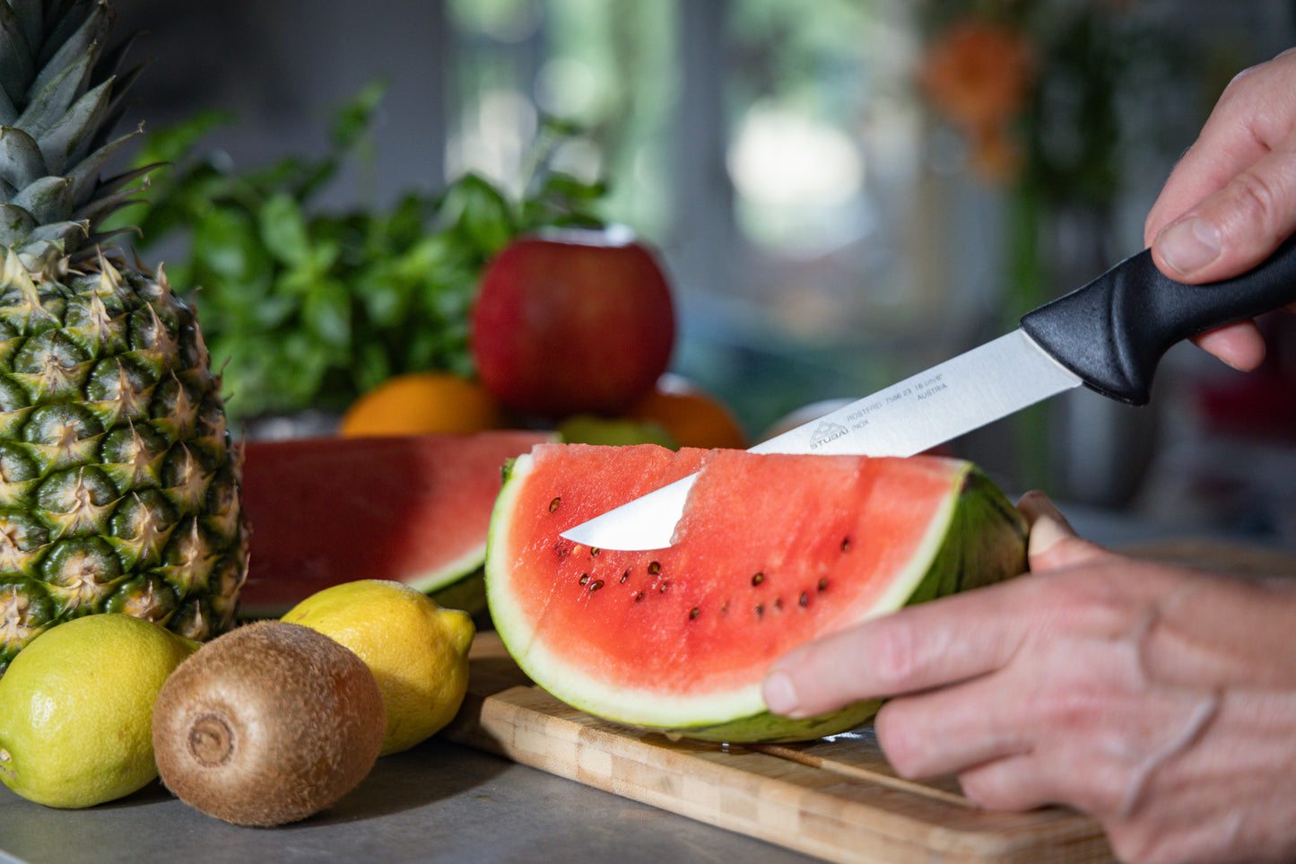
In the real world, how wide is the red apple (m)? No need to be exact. Around 0.08 m across.
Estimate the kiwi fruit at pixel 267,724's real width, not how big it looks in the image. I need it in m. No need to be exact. Looks like 0.06 m.
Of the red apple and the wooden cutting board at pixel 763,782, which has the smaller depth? The wooden cutting board is nearer the lens.
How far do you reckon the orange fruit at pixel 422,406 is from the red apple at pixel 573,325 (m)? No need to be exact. It comes to 0.07 m.
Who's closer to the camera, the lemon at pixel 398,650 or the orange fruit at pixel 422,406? The lemon is the nearer one.
